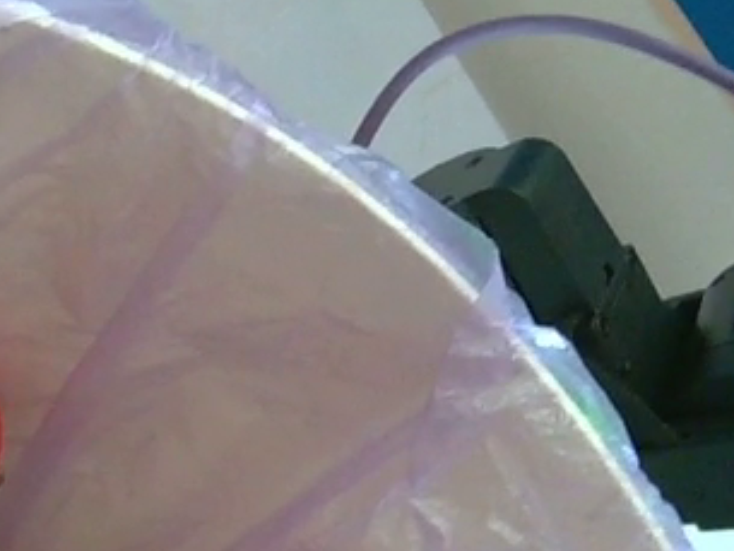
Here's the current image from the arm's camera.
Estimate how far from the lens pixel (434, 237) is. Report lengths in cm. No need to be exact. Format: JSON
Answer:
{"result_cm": 16}
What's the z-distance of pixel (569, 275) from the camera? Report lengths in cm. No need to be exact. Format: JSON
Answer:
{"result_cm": 30}
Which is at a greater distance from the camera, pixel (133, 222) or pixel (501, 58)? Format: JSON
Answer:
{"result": "pixel (501, 58)"}
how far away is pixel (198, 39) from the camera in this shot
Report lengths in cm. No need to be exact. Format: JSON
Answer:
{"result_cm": 61}
